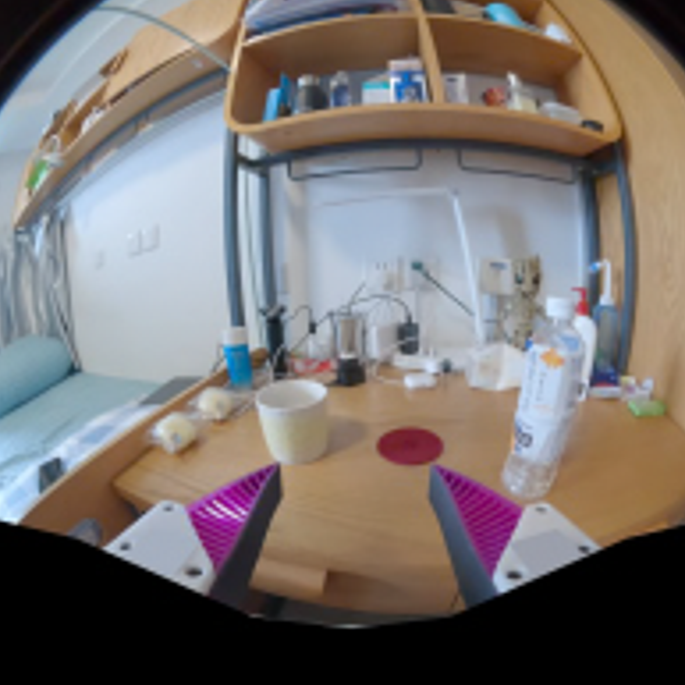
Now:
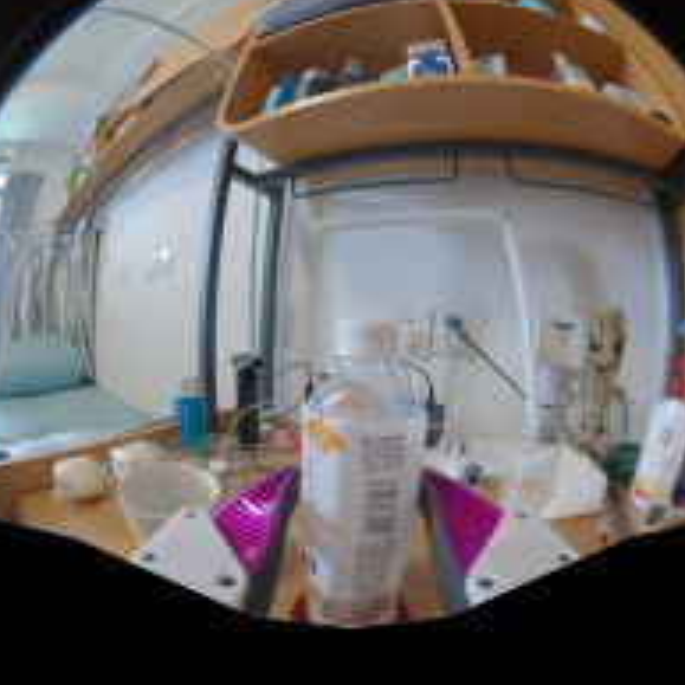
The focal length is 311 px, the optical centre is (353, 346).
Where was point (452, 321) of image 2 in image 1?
[416, 264]
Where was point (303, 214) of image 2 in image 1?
[288, 187]
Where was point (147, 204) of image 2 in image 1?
[117, 187]
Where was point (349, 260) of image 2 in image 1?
[332, 224]
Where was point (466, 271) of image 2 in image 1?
[424, 229]
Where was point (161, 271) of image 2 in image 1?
[146, 247]
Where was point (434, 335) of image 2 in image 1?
[403, 275]
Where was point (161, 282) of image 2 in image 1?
[148, 257]
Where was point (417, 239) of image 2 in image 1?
[385, 206]
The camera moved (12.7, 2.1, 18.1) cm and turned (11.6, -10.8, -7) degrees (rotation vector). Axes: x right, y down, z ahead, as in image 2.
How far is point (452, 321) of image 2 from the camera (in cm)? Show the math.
Same point in image 1: (416, 264)
Lens distortion: small
Without the rotation = (416, 264) rotated by (-11.6, 10.8, 7) degrees = (483, 338)
Disparity in x = 483 − 452 = 31 px
Pixels from centre = 483 − 353 = 130 px
Depth = (focal length × move right − pixels from centre × move ahead) ÷ disparity = (311 × 12.7 − 130 × 18.1) ÷ 31 = (3949.7 − 2353) ÷ 31 = 1596.7 ÷ 31 = 51.5 cm
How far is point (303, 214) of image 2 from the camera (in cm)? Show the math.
Same point in image 1: (288, 187)
Lens distortion: too large to triangulate
Depth by eye ≈ 63.1 cm
